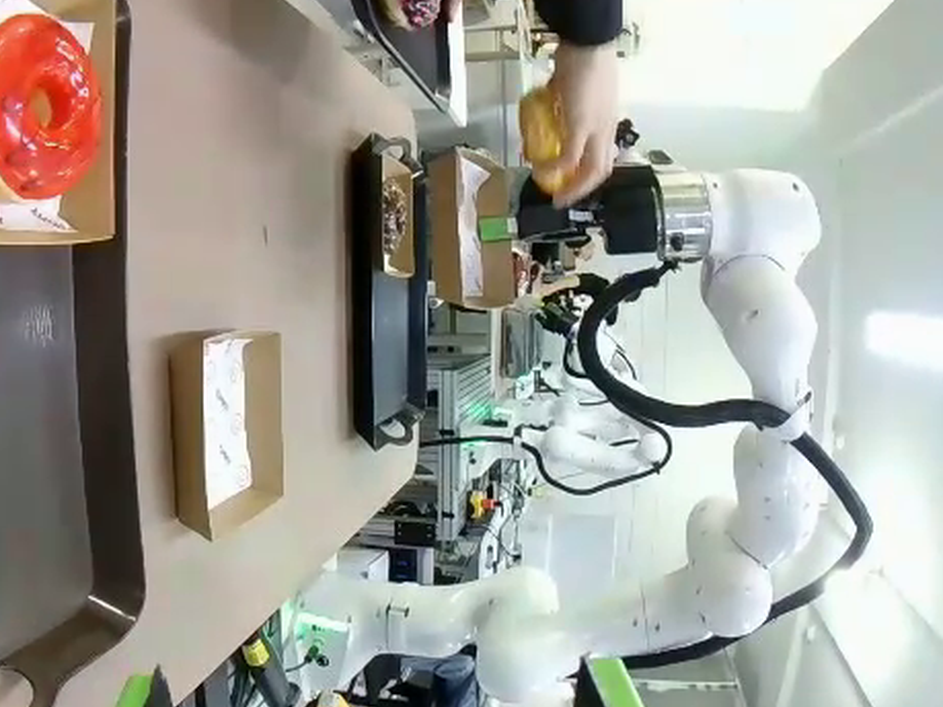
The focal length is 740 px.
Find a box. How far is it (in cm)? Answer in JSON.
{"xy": [200, 490], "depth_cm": 50.8}
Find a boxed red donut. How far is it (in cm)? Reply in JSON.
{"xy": [9, 89], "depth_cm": 27.8}
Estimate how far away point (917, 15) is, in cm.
213.4
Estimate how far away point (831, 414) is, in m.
3.568
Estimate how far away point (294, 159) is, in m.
0.681
